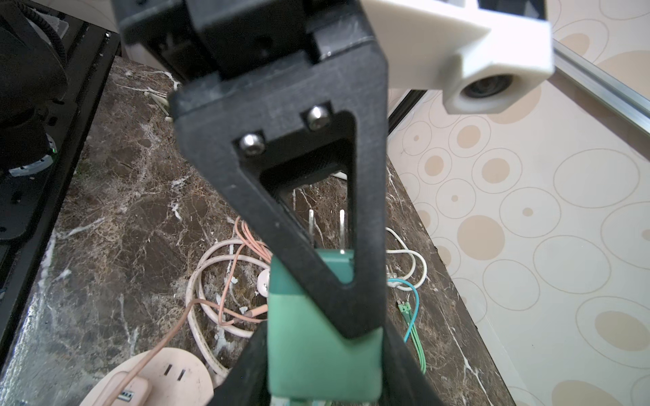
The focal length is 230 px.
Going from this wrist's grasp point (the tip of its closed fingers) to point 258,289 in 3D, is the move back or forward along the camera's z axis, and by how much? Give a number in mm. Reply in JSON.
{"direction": "forward", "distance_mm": 209}

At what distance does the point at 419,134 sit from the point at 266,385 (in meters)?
0.768

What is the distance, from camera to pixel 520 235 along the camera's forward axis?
508 millimetres

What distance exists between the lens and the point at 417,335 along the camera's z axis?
1.353 feet

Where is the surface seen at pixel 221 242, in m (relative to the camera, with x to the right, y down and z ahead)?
(-0.144, 0.056, 0.318)

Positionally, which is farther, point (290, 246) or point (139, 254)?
point (139, 254)

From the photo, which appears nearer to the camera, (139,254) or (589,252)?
(139,254)

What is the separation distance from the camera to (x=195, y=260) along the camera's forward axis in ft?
0.972

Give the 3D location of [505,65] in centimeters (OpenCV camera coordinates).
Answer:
(6.9, -4.8, 8.7)

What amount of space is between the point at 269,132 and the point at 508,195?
64.6cm

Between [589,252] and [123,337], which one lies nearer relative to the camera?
[123,337]

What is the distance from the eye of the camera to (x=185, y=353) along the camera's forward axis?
22.0cm

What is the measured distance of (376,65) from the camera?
65 mm

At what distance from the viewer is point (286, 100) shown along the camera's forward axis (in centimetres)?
6.5

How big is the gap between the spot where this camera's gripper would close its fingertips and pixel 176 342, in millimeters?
235

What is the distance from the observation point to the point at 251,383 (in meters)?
0.064

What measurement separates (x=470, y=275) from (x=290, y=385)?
2.117 ft

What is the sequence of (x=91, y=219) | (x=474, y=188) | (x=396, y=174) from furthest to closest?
(x=396, y=174) > (x=474, y=188) > (x=91, y=219)

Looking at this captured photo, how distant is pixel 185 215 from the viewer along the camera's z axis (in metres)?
0.319

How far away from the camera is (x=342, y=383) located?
75mm

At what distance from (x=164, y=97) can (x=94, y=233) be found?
0.264 metres

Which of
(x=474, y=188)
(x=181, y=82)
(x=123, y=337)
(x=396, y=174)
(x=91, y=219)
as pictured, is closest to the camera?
(x=181, y=82)

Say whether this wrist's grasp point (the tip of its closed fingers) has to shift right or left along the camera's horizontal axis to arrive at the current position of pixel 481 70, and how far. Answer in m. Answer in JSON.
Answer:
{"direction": "right", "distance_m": 0.062}

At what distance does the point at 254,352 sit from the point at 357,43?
93mm

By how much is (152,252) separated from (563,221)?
0.711 metres

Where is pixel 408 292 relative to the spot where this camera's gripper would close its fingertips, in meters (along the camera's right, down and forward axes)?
(0.174, 0.127, 0.376)

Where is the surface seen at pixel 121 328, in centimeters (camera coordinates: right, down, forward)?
(-20.3, 12.0, 22.7)
